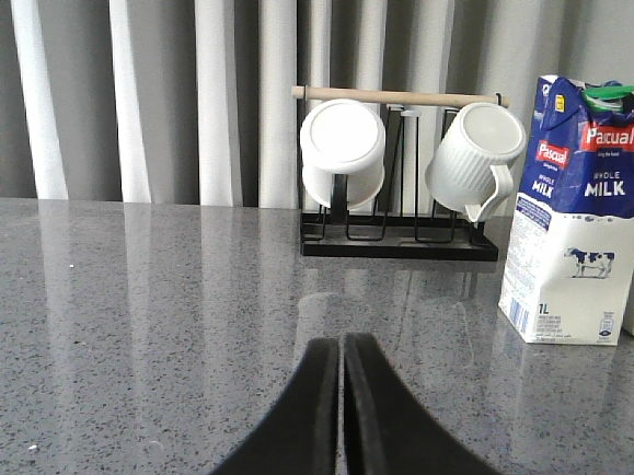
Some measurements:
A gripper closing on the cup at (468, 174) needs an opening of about 3 in.
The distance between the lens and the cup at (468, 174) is 22 in.
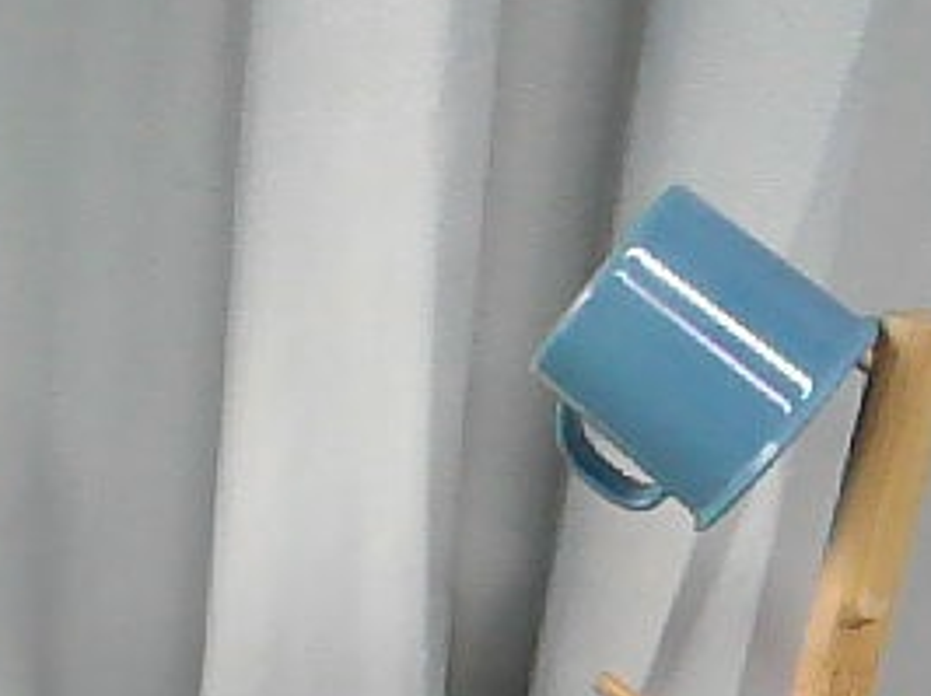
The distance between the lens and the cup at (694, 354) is 17 in.
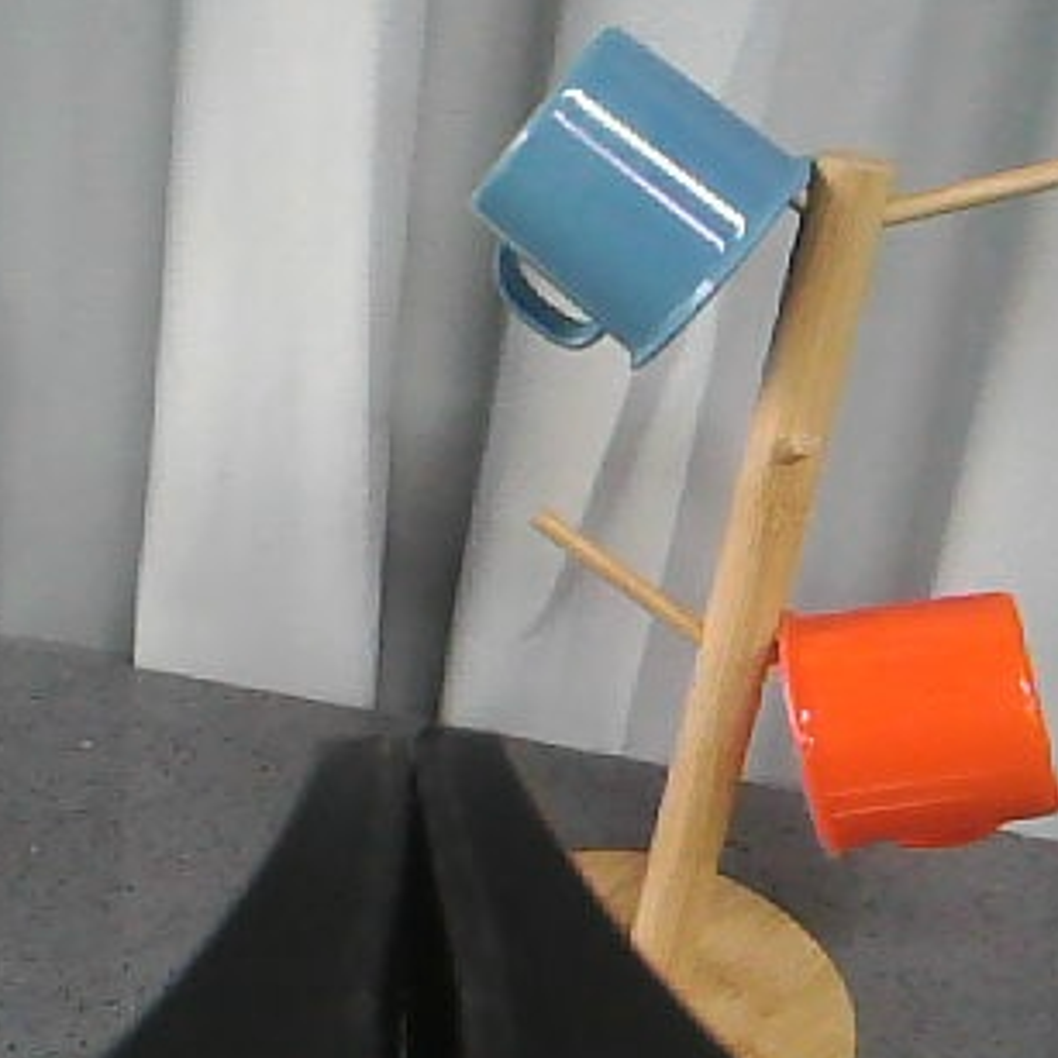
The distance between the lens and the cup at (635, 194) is 17 in.
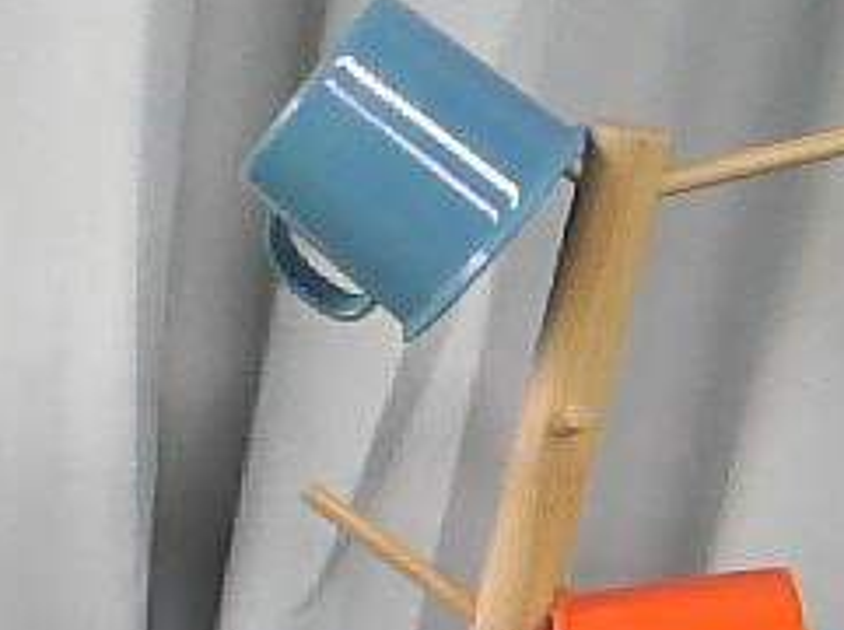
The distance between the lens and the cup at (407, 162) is 17 in.
